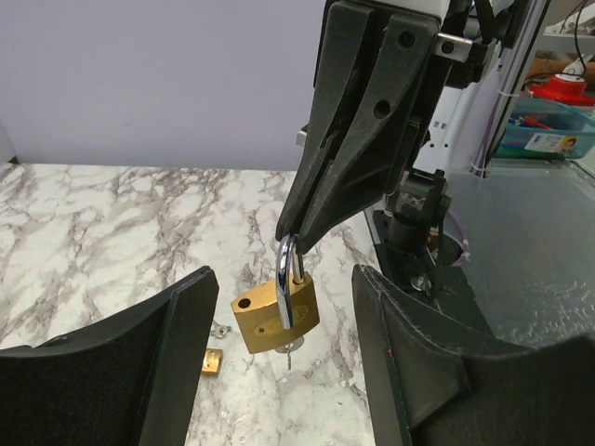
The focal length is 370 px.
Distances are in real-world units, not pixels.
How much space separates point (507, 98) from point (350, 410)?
67.9 centimetres

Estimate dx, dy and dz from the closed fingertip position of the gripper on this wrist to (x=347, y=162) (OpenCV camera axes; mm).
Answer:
(30, -51, 32)

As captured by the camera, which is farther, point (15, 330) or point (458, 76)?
point (15, 330)

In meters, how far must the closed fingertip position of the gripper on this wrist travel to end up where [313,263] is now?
0.424

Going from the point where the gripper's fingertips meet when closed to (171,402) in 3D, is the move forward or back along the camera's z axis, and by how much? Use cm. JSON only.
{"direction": "back", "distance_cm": 5.6}

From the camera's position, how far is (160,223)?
628 mm

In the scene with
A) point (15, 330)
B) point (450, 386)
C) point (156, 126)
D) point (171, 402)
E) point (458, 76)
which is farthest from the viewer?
point (156, 126)

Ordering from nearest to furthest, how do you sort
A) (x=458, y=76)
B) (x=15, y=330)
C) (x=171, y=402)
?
(x=171, y=402) < (x=458, y=76) < (x=15, y=330)

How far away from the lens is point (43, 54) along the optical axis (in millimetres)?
682

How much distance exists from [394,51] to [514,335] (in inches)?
17.72

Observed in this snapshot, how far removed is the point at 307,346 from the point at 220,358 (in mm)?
105

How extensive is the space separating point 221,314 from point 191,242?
162 millimetres

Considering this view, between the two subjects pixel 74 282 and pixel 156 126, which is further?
pixel 156 126

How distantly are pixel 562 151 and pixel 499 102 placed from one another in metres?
0.311

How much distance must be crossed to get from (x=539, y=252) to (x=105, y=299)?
0.691 metres

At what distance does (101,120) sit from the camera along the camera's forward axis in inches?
29.98

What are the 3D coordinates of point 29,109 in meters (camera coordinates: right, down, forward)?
(-0.560, -0.245, 0.743)

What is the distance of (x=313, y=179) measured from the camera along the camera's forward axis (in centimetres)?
18.3

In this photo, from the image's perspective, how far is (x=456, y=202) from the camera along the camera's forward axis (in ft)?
2.405

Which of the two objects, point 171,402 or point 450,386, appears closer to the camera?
point 450,386

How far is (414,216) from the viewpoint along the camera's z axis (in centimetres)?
52.4

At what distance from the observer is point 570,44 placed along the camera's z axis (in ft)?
2.242

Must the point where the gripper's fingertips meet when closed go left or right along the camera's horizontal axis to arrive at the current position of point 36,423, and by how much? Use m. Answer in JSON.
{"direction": "left", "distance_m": 0.030}

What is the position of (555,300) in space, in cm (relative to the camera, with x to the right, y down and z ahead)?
(37.7, 10.8, 53.4)

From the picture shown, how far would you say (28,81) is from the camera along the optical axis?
2.331 feet

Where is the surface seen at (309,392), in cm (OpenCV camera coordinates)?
(0.9, 18.3, 40.3)

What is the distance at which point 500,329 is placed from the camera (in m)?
0.486
